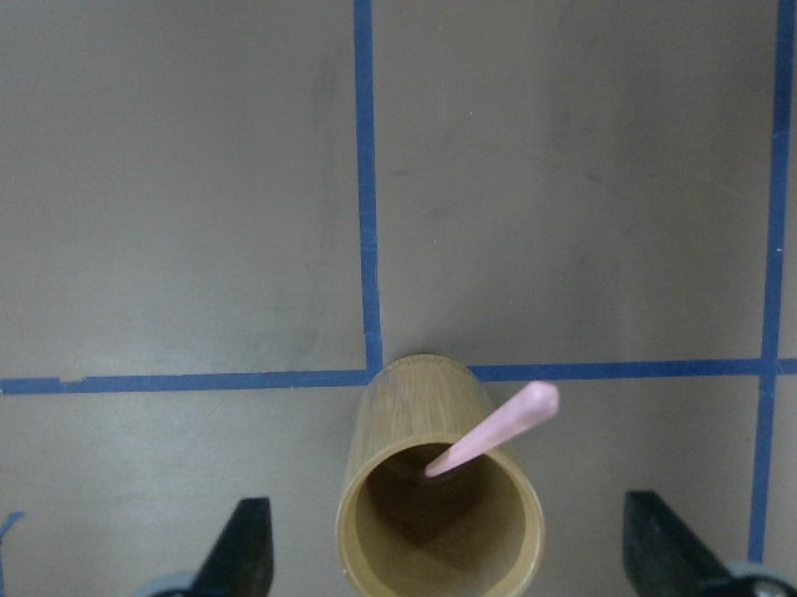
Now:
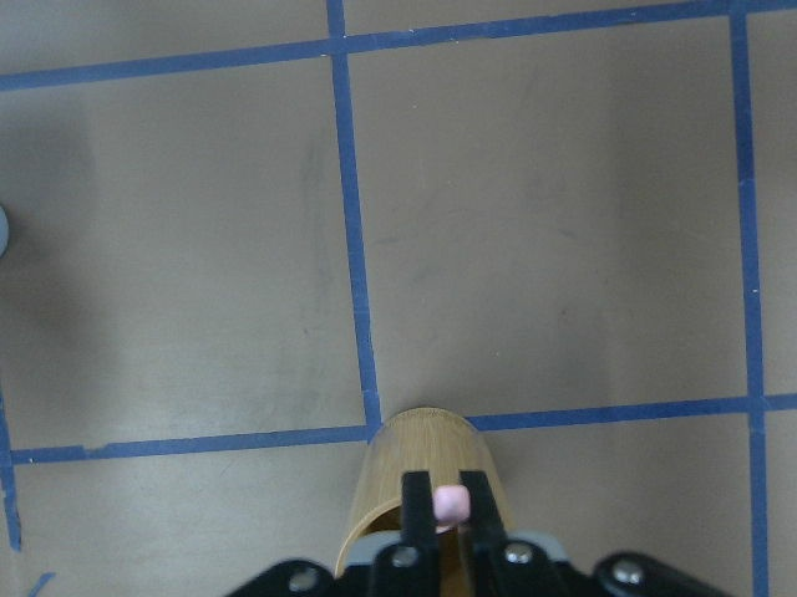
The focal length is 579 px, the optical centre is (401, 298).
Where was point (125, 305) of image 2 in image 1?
[110, 227]
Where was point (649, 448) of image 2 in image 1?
[657, 406]
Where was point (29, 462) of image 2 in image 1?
[0, 393]
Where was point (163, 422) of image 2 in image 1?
[148, 356]
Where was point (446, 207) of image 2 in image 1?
[466, 140]
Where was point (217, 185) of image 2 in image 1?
[218, 101]
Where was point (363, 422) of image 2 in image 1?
[363, 366]
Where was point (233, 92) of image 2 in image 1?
out of view
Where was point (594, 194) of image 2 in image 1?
[623, 137]
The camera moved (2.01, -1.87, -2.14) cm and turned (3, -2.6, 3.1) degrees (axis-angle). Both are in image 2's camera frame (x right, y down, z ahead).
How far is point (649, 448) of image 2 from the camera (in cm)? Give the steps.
Same point in image 1: (657, 406)
Lens distortion: small
With the camera's turn undone = (657, 406) rotated by (-3, 2.6, -3.1) degrees = (699, 425)
Shift in x = 699 - 649 = 50 px
Pixels from centre = 699 - 401 = 298 px
Depth = (focal length * move right - pixels from centre * move ahead) / shift = (579 * 2.01 - 298 * (-2.14)) / 50 = (1163.79 - (-637.72)) / 50 = 1801.51 / 50 = 36.0 cm
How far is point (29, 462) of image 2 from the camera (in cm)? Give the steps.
Same point in image 1: (0, 393)
Lens distortion: small
With the camera's turn undone = (0, 393) rotated by (-3, 2.6, -3.1) degrees = (40, 442)
Shift in y = 442 - 462 = -20 px
Pixels from centre = 442 - 298 = 144 px
Depth = (focal length * move down - pixels from centre * move ahead) / shift = (579 * (-1.87) - 144 * (-2.14)) / (-20) = (-1082.73 - (-308.16)) / (-20) = -774.57 / (-20) = 38.7 cm
